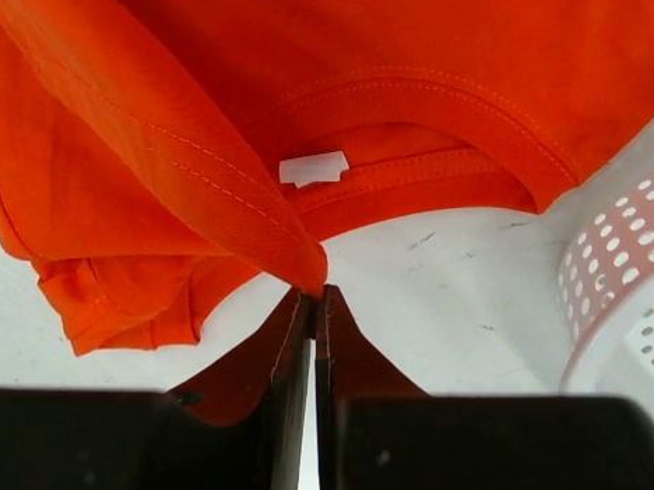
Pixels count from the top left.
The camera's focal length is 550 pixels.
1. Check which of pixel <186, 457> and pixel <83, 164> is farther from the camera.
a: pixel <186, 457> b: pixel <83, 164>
b
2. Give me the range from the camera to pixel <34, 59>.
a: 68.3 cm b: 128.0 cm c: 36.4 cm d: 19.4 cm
d
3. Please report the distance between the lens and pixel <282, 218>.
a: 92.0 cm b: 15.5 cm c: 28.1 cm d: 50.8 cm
b
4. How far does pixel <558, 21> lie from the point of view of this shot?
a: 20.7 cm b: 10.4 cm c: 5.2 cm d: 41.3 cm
a
